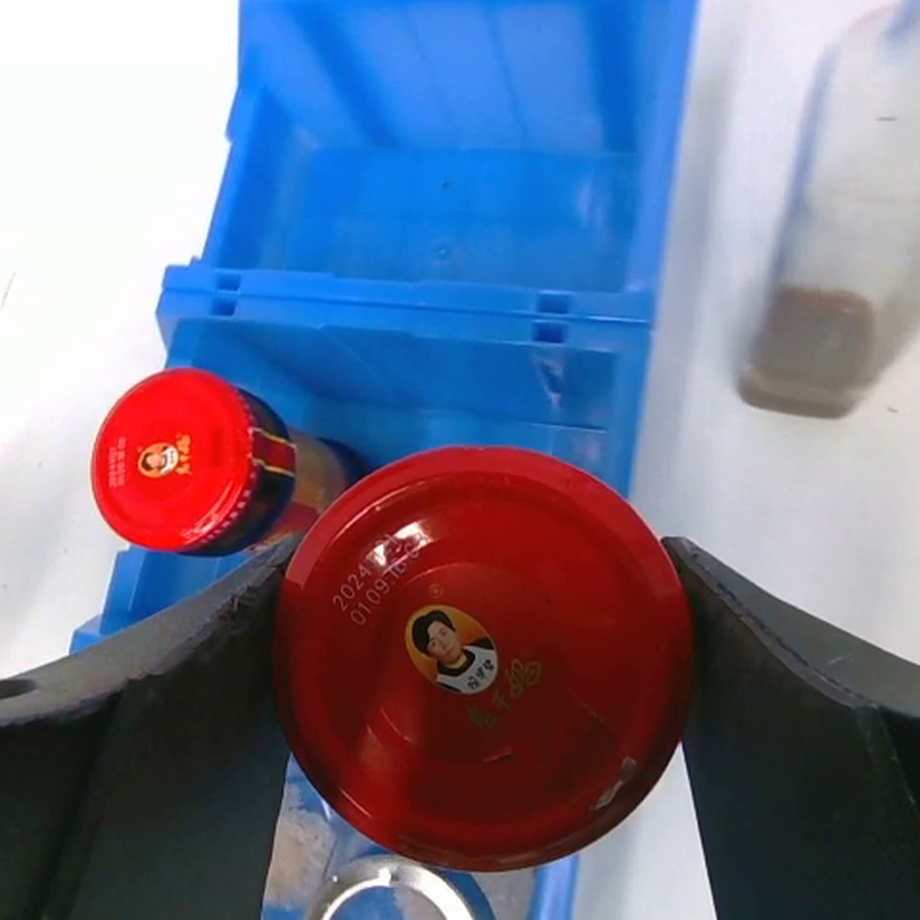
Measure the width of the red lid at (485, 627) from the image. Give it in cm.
6.3
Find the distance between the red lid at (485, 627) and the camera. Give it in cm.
10.9
